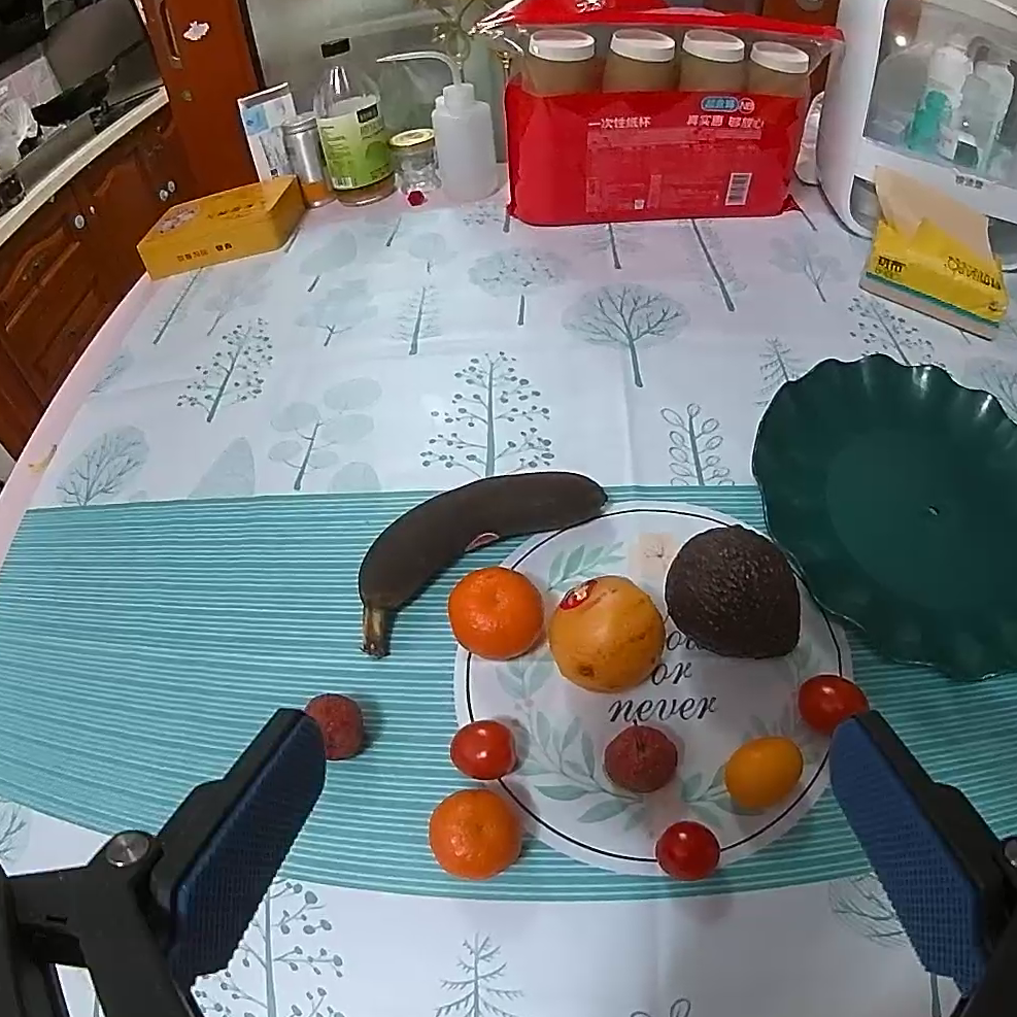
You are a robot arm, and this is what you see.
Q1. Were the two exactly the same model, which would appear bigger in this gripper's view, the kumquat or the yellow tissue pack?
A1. the kumquat

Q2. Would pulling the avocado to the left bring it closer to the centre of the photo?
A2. yes

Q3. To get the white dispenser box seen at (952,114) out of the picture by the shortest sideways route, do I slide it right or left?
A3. right

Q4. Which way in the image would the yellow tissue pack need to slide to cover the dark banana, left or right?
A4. left

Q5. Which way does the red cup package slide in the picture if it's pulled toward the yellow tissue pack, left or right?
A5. right

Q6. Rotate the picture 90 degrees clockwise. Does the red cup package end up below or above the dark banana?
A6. below

